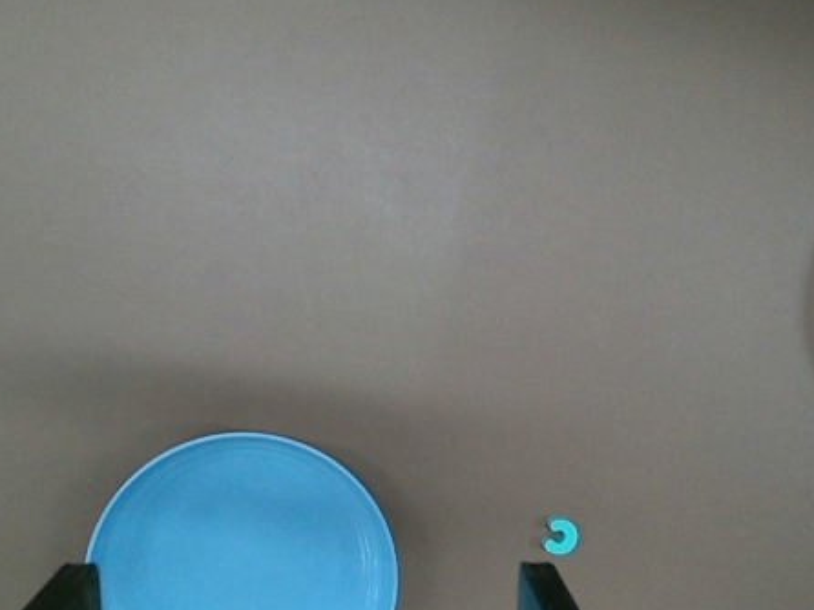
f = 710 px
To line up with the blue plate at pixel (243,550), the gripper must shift left.
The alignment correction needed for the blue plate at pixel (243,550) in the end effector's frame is 2.5 inches to the left and 4.8 inches down.
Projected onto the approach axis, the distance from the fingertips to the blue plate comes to 11.6 inches.
